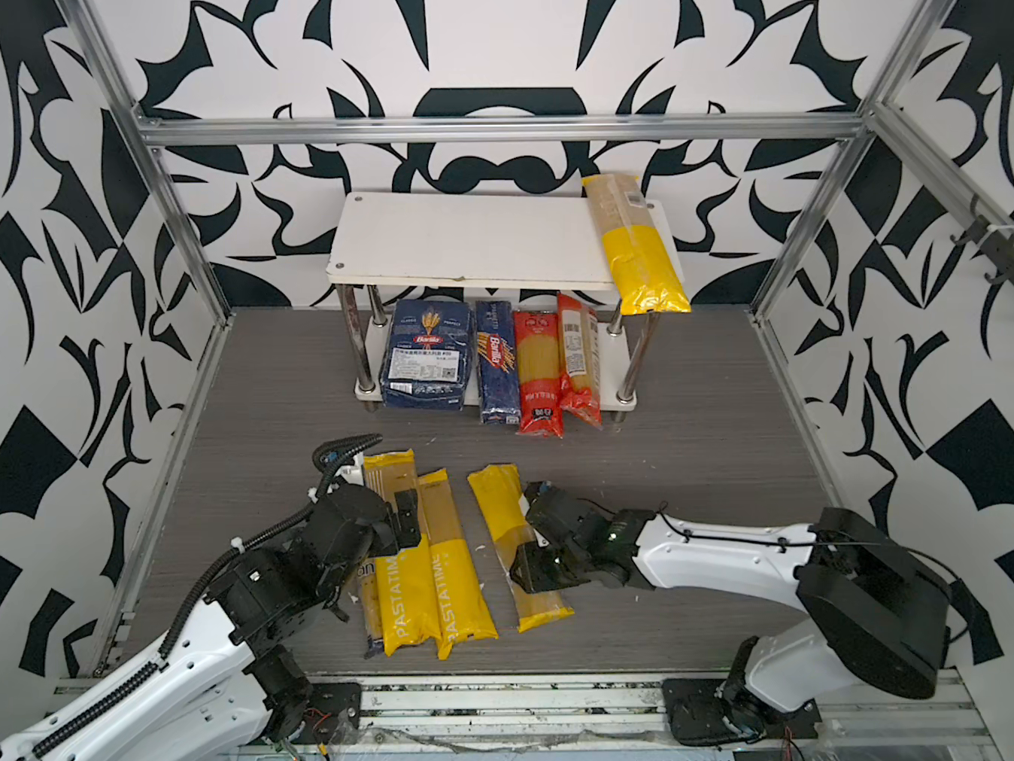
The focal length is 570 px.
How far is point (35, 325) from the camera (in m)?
0.74
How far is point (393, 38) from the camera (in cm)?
85.4
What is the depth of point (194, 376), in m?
1.19
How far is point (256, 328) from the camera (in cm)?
122.1
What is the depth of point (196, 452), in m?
1.03
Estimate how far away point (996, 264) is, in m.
0.69
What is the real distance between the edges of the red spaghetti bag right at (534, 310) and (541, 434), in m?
0.27
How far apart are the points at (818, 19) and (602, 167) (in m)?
0.37
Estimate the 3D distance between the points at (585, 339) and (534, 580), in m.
0.46
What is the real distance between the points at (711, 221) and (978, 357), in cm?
50.3
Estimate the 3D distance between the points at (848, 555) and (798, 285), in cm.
80.6
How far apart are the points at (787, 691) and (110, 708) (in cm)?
63.9
